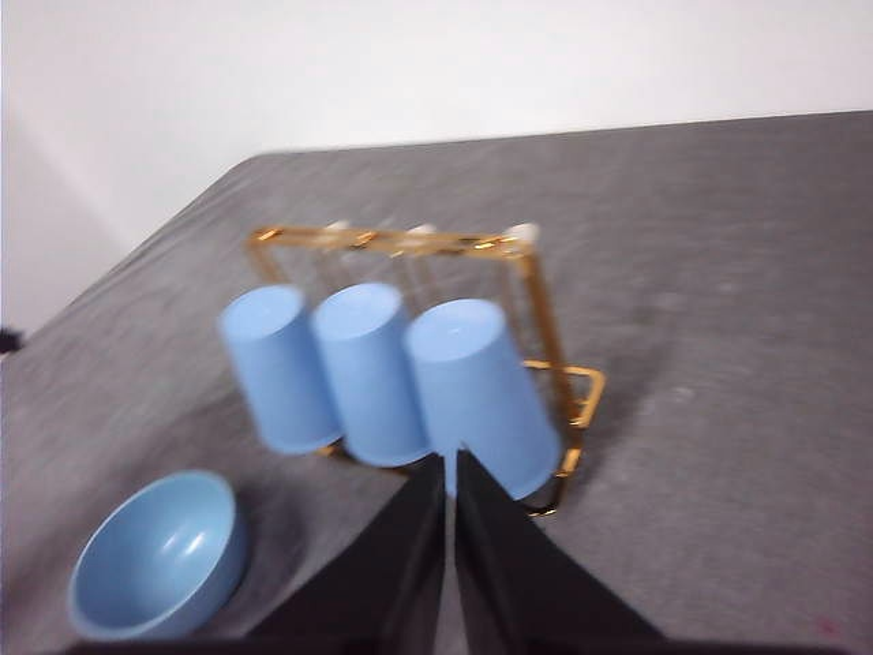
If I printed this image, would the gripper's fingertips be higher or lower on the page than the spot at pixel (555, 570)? higher
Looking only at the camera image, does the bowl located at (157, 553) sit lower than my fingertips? yes
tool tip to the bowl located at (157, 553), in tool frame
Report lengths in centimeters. left by 22 centimeters; down by 25 centimeters; forward by 27 centimeters
